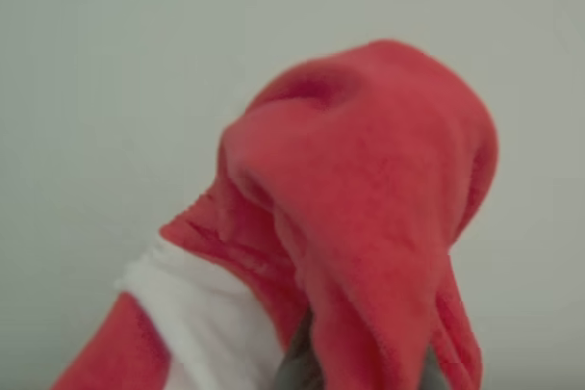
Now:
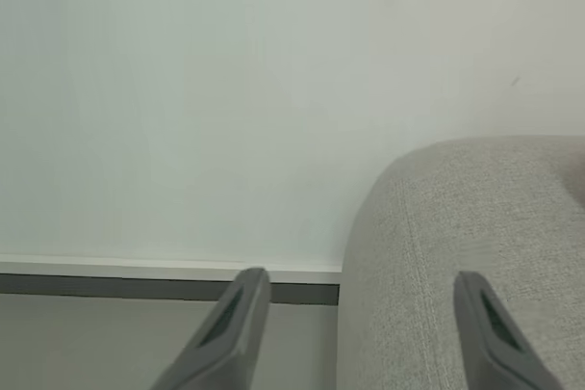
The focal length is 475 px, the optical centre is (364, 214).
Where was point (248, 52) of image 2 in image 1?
out of view
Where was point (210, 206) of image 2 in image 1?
out of view
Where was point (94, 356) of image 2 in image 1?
out of view
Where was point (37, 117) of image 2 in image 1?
out of view
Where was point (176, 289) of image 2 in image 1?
out of view
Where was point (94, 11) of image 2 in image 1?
out of view
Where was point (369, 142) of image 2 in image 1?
out of view
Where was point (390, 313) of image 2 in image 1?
out of view
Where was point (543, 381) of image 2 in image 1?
on the gripper
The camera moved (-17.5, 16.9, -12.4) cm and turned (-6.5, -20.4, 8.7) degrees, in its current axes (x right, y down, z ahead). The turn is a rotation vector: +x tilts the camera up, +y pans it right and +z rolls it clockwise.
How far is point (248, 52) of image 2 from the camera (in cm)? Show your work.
Same point in image 1: out of view, so can't triangulate
Estimated depth ~ 47.5 cm
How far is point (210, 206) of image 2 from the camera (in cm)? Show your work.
Same point in image 1: out of view, so can't triangulate
Estimated depth ~ 57.9 cm
